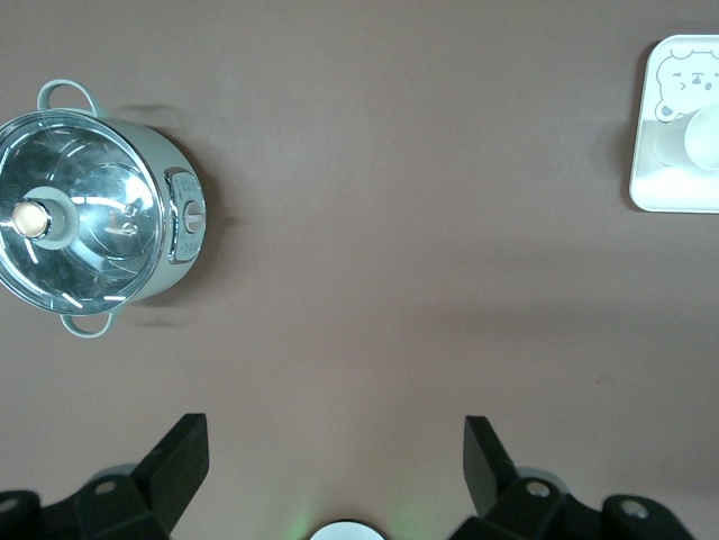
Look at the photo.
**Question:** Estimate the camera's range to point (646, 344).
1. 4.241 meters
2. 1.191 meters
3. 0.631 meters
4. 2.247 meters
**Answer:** 3.

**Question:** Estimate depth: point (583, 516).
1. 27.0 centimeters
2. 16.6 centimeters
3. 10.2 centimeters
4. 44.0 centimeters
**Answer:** 3.

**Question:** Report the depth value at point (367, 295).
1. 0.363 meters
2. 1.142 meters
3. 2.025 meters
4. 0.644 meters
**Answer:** 4.

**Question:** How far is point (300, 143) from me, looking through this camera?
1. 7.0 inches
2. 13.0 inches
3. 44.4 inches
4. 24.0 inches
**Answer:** 4.

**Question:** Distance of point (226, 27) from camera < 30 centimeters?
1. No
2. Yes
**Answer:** 1.

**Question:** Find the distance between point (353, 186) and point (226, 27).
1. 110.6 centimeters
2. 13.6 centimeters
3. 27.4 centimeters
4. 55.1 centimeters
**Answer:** 3.

